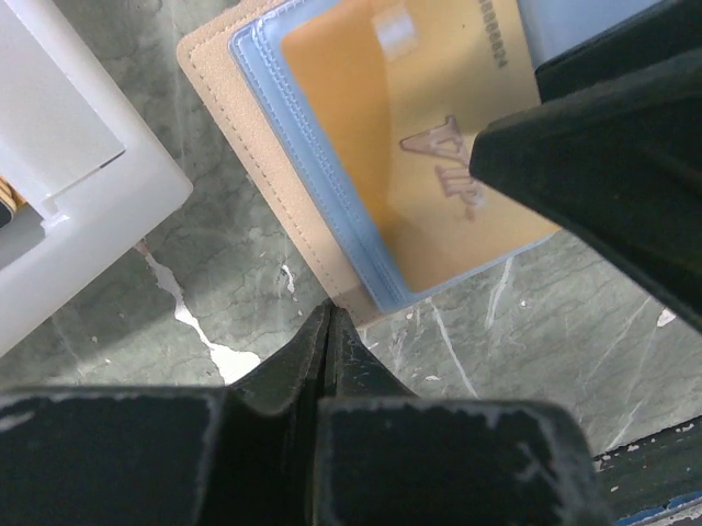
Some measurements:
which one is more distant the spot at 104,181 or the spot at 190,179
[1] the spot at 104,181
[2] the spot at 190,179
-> 2
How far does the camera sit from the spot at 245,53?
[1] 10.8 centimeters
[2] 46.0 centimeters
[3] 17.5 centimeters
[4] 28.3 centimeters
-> 1
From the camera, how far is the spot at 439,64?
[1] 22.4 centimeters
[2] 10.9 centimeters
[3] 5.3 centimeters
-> 2
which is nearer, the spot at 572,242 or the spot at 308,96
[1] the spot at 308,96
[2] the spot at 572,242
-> 1
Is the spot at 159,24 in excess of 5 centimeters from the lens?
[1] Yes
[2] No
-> 1
